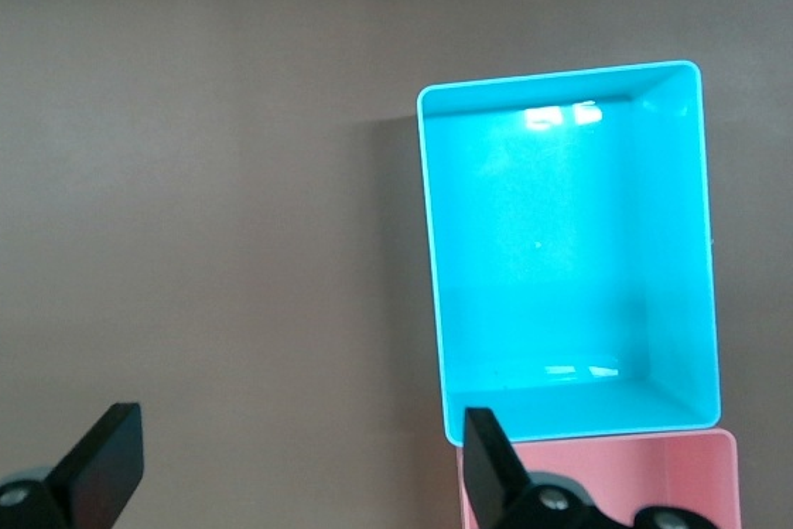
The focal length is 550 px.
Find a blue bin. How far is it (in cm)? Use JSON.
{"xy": [564, 178], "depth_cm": 56.0}
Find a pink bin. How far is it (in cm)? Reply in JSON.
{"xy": [687, 471], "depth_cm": 54.2}
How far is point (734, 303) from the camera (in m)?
0.564
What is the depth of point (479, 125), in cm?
56.1
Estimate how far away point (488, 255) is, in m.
0.566
